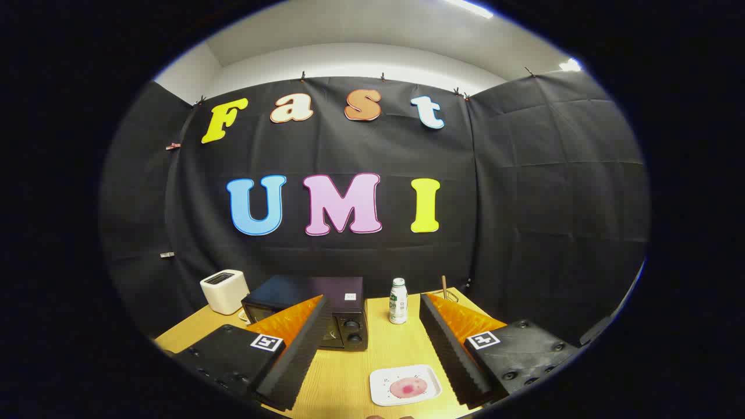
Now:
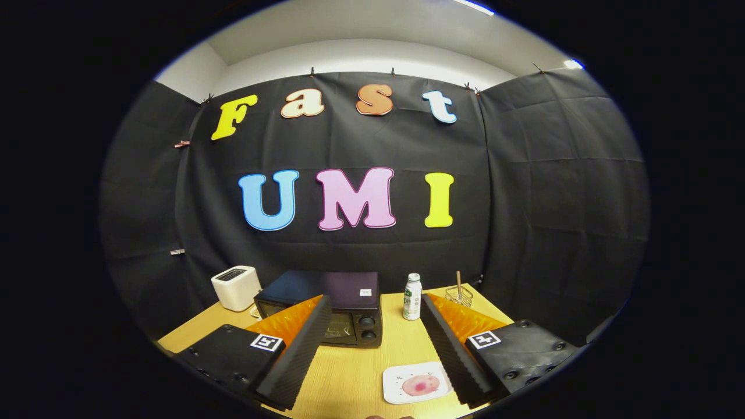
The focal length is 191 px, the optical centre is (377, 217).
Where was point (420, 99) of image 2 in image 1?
[408, 105]
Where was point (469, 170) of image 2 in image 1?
[456, 175]
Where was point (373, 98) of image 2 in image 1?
[362, 104]
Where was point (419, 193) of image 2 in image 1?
[405, 198]
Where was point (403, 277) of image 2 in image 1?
[388, 282]
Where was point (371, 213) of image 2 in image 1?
[357, 218]
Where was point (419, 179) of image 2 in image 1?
[405, 185]
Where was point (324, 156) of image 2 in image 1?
[311, 161]
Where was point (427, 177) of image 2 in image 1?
[413, 182]
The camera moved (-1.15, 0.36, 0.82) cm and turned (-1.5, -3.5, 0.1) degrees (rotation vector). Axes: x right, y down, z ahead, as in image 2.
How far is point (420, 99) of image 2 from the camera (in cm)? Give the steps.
In image 1: (408, 105)
Lens distortion: too large to triangulate
Depth by eye ≈ 88.6 cm
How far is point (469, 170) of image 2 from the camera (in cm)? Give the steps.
In image 1: (456, 175)
Lens distortion: too large to triangulate
Depth by eye ≈ 95.9 cm
